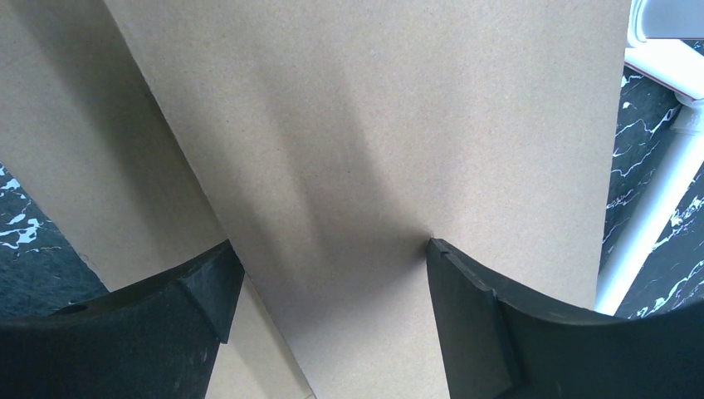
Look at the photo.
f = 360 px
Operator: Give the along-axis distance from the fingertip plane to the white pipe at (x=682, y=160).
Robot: About 5.0 in.
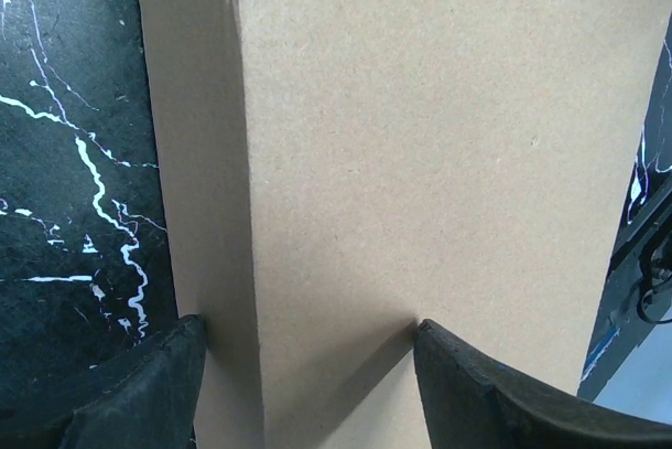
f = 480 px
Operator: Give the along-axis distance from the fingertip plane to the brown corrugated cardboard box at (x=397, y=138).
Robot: About 0.9 in.
